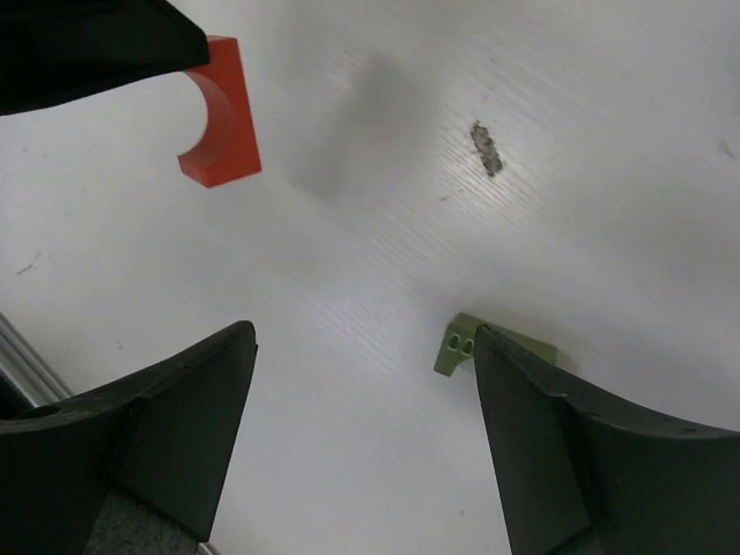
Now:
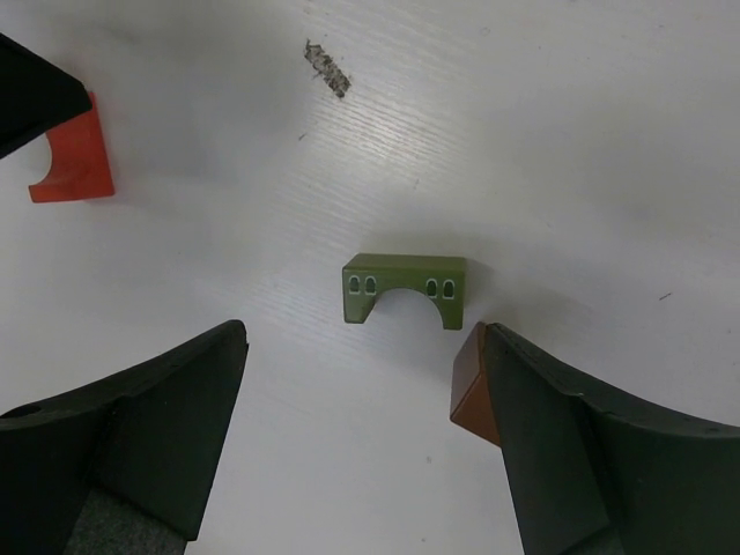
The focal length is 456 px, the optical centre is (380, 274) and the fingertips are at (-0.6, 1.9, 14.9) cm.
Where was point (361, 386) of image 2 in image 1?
[425, 428]
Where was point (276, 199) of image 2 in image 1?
[402, 242]
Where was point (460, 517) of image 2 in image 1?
out of view
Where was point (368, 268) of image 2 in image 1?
[472, 333]
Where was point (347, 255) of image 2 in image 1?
[453, 311]
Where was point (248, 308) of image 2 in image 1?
[344, 325]
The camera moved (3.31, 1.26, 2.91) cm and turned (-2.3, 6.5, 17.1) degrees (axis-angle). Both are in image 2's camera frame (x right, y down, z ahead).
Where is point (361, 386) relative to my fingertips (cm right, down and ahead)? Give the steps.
Match in image 1: (425, 428)
Lens distortion: small
With the camera's turn undone = (425, 428) rotated by (2.3, -6.5, -17.1) degrees = (413, 395)
Disparity in x = 413 - 361 = 52 px
Pixels from centre = 413 - 380 = 33 px
Depth = (focal length · move right - pixels from centre · move ahead) / disparity = (456 · 3.31 - 33 · 2.91) / 52 = (1509.36 - 96.03) / 52 = 1413.33 / 52 = 27.2 cm
Right of the camera = (x - centre x) · depth / focal length = (361 - 380) · 27.2 / 456 = -1.1 cm
Down from the camera = (y - centre y) · depth / focal length = (386 - 274) · 27.2 / 456 = 6.7 cm
Offset = (right, down, depth) - fingertips = (-1.1, 6.7, 27.2) - (-0.6, 1.9, 14.9) = (-0.5, 4.8, 12.3) cm
Between the fingers? no
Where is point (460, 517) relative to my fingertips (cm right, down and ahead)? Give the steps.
Match in image 1: out of view, so can't triangulate
Depth ≈ 28.4 cm
Right of the camera ≈ 5.1 cm
Down from the camera ≈ 15.3 cm
Offset = (right, down, depth) - fingertips = (5.1, 15.3, 28.4) - (-0.6, 1.9, 14.9) = (5.7, 13.4, 13.5) cm
Between the fingers? no
